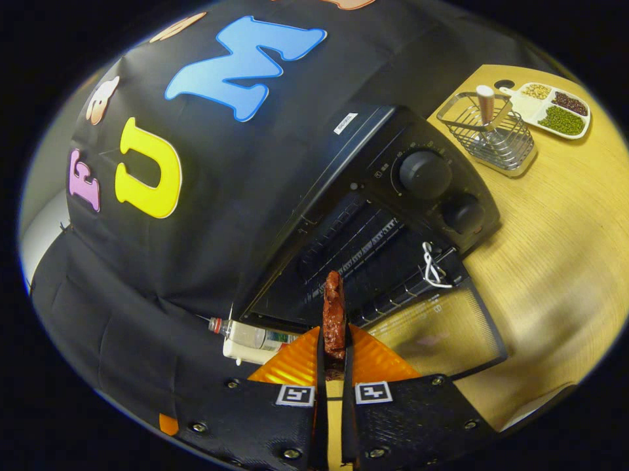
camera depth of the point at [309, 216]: 6 in
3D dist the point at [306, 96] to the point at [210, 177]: 13 in
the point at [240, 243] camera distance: 25 in
